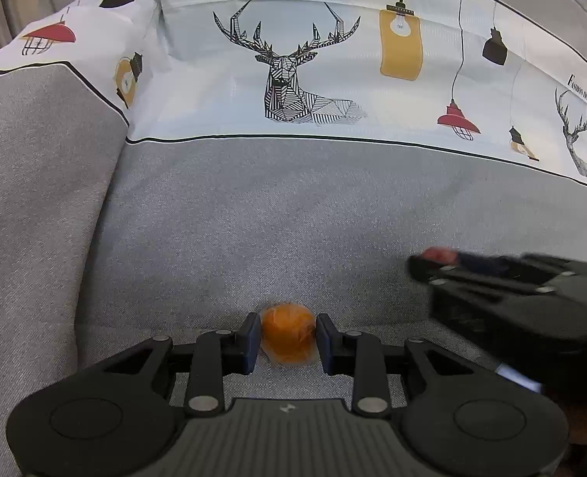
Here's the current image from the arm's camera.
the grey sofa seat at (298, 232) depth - 0.24 m.
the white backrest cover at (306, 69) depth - 0.33 m.
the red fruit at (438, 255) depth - 0.20 m.
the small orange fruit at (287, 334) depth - 0.15 m.
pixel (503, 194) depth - 0.29 m.
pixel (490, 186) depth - 0.29 m.
